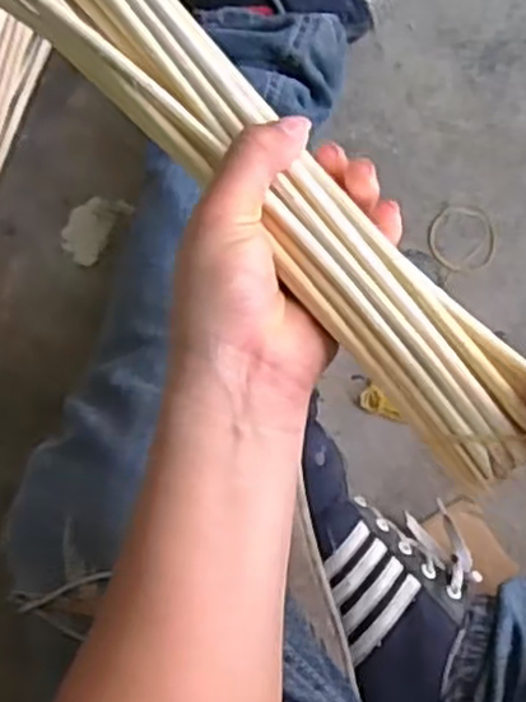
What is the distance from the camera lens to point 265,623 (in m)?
0.363

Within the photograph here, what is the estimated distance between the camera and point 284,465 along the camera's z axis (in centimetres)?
36.8

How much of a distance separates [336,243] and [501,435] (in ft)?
0.345

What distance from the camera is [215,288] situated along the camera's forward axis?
0.355m

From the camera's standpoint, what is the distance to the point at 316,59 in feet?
1.927

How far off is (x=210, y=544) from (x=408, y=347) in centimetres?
11.4

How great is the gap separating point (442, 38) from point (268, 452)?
0.417 metres

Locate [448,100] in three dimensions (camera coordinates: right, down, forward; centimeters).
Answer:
(13.9, -18.5, 64.1)

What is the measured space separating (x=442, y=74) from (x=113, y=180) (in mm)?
260

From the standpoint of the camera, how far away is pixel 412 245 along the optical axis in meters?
0.635

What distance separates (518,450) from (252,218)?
0.469 ft

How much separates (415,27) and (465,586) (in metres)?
0.410

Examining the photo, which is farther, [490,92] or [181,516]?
[490,92]

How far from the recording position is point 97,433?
1.613ft

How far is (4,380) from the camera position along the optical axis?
2.243ft

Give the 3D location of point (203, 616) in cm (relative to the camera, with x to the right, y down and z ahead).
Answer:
(-2.3, 10.7, 34.9)

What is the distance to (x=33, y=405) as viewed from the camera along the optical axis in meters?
0.680

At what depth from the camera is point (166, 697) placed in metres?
0.338

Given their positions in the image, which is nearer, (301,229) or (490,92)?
(301,229)

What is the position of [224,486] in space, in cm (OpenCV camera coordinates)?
(-1.5, 5.5, 35.5)
